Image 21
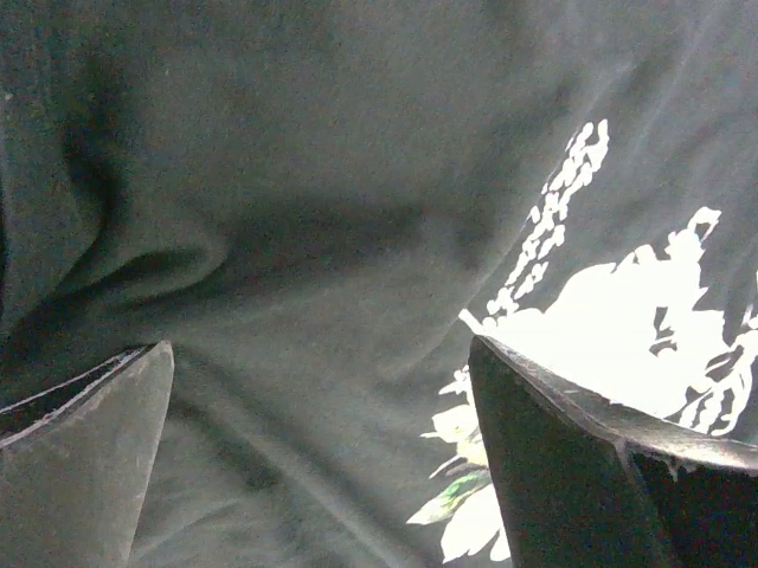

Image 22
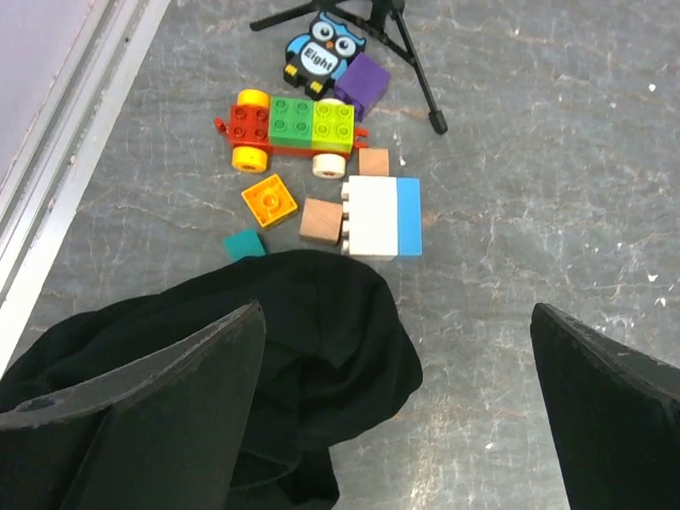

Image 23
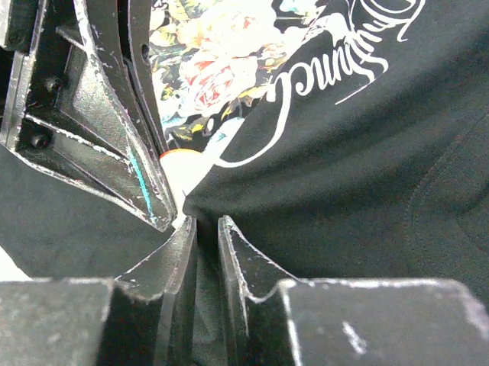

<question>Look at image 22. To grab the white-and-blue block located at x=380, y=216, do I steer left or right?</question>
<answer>Left</answer>
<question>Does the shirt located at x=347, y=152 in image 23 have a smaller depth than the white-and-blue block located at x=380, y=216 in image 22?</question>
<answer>Yes</answer>
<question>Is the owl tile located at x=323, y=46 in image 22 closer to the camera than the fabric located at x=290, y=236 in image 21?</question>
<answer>No</answer>
